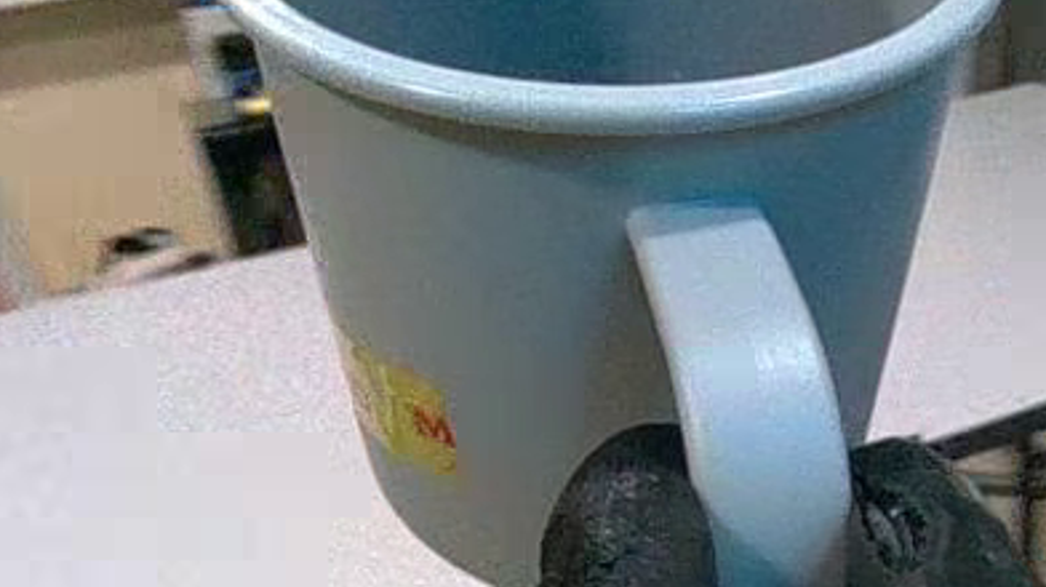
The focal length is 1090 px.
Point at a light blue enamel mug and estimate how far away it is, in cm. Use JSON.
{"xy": [607, 49], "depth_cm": 15.2}
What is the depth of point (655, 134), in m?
0.083
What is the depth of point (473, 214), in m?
0.092
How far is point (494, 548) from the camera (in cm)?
13.2
